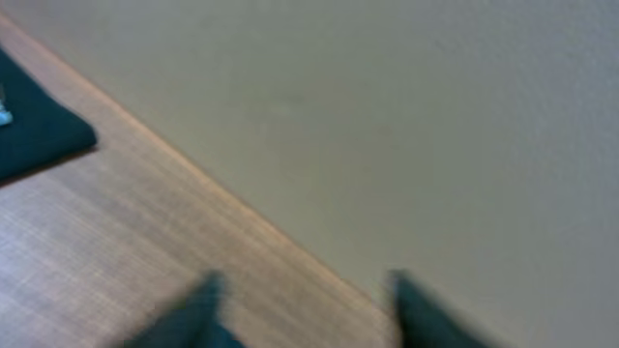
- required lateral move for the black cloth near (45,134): left
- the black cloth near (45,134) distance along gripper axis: 15.7 cm
